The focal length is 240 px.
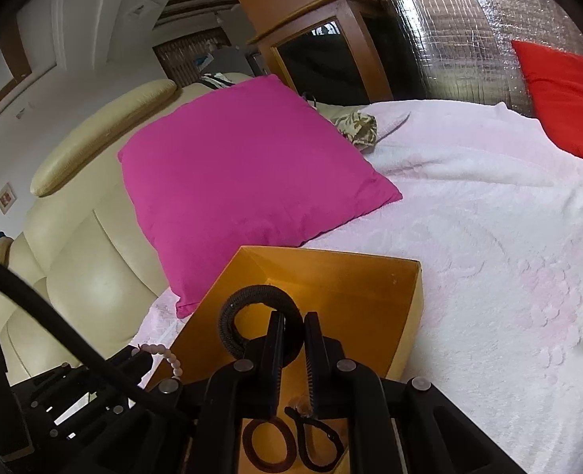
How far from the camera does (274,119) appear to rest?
0.359 m

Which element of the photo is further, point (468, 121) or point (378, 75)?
point (378, 75)

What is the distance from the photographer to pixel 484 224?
0.763 ft

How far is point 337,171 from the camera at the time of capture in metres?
0.340

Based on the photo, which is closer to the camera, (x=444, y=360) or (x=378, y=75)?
(x=444, y=360)

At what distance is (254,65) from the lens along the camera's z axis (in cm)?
359.9

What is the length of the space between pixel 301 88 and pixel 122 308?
0.867 metres

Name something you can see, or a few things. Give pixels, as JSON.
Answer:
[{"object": "thick black hair band", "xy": [247, 316]}]

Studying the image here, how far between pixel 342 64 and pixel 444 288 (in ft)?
2.395

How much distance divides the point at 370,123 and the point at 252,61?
4.441 meters

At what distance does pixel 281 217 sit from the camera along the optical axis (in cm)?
31.5

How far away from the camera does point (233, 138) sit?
340 millimetres

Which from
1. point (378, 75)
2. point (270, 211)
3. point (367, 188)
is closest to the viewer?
point (270, 211)

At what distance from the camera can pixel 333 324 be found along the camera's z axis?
21.6 centimetres

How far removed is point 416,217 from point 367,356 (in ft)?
0.676

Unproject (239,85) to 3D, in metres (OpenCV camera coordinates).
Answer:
(-0.102, -0.301, 0.407)

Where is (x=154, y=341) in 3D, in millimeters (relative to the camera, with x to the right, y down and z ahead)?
(-225, 166, 327)

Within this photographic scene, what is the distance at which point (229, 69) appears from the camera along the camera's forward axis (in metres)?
3.322
